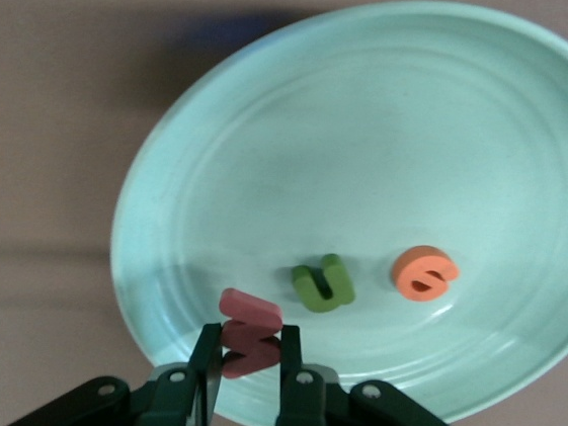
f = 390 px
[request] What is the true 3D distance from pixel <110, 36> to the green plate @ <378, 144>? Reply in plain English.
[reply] About 0.102 m apart.
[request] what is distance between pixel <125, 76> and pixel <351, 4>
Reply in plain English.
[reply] Straight line: 0.082 m.
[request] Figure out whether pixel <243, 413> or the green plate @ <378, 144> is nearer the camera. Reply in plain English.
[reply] The green plate @ <378, 144> is closer.
